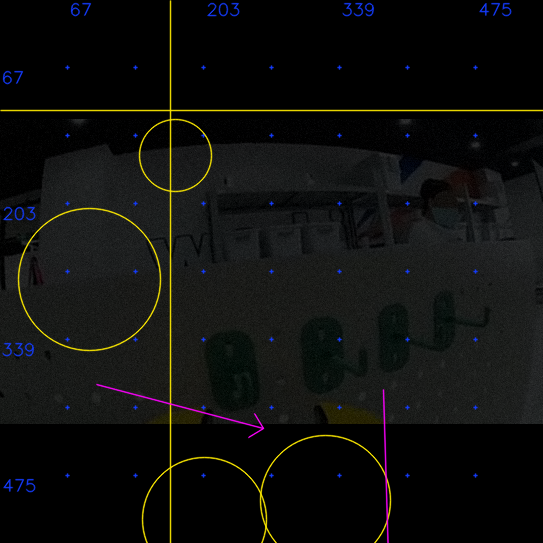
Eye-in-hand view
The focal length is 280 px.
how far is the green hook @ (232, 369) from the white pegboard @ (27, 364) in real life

Around 4.8 inches.

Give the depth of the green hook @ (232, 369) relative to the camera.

Around 5.4 inches.

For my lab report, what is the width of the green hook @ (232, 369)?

Around 1.0 inches, I'd say.

